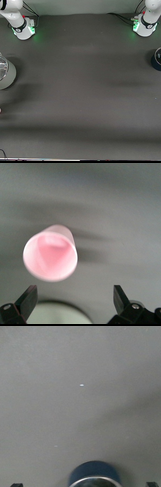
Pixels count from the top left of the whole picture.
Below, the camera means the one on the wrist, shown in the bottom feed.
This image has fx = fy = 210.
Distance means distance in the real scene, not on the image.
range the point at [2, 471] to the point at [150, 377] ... 500 mm
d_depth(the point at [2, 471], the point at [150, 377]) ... 91 mm
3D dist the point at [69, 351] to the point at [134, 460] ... 357 mm
